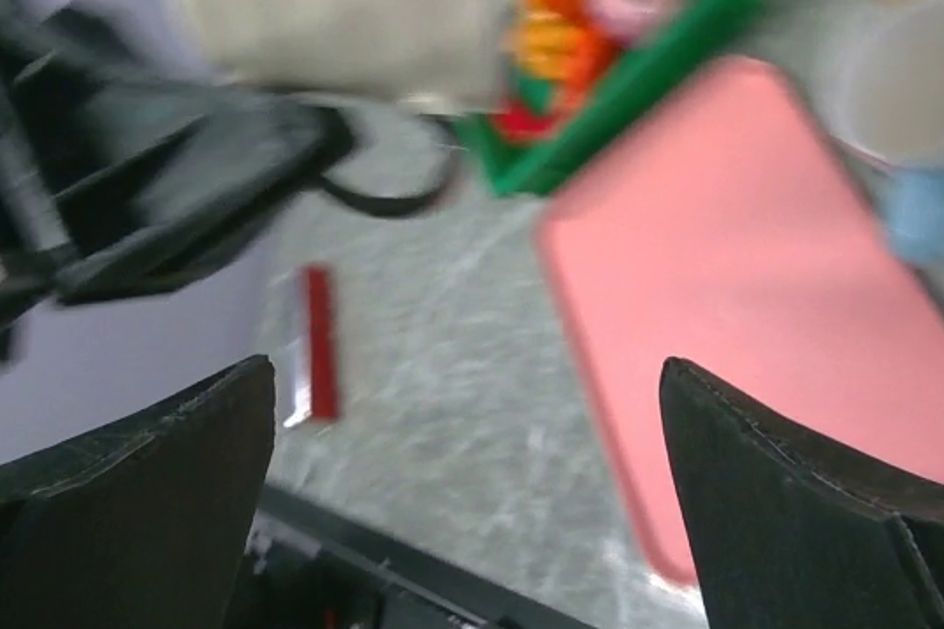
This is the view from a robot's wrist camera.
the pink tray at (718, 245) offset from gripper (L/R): 0.156 meters to the right
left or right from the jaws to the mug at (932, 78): right
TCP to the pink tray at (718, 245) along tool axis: 0.240 meters
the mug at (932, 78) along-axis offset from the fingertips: 0.186 meters
